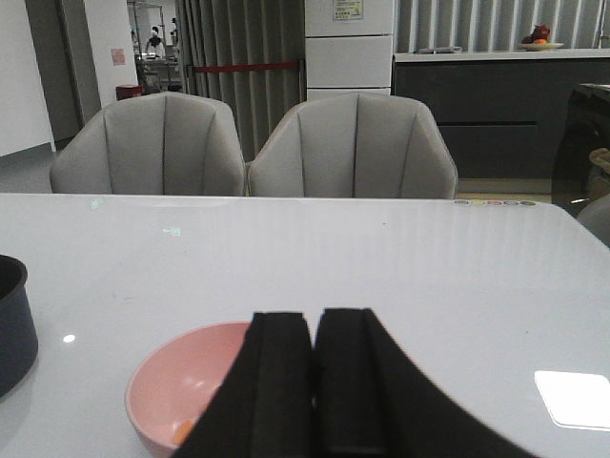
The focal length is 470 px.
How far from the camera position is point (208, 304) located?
52.9cm

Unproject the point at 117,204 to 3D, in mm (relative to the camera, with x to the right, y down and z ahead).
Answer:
(-359, -28, 883)

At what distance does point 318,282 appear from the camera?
0.570 m

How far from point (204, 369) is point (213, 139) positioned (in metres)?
0.822

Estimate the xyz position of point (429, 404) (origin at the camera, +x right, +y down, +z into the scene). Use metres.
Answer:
(0.020, 0.030, 0.077)

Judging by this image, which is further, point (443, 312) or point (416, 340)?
point (443, 312)

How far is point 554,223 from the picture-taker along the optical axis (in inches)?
28.91

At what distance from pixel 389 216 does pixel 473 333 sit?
339 mm

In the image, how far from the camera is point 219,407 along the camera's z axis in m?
0.077

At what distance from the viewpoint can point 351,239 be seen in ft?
2.277

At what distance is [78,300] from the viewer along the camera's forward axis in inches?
21.56

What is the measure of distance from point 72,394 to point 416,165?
0.826 meters

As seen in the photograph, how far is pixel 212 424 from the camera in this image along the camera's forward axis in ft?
0.239

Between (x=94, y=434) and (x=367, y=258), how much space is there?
0.384 m

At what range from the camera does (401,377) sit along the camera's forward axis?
8.4 centimetres

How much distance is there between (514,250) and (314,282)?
0.288m

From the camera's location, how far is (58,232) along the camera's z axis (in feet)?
2.488

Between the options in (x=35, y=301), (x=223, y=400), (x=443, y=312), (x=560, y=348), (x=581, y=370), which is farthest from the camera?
(x=35, y=301)

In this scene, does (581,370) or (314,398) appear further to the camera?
(581,370)

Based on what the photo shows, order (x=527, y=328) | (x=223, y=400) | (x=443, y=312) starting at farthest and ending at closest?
(x=443, y=312) > (x=527, y=328) > (x=223, y=400)

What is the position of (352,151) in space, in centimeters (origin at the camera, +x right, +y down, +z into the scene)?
(10.6, -16.6, 113.8)

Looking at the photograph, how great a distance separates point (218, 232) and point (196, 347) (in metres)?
0.371
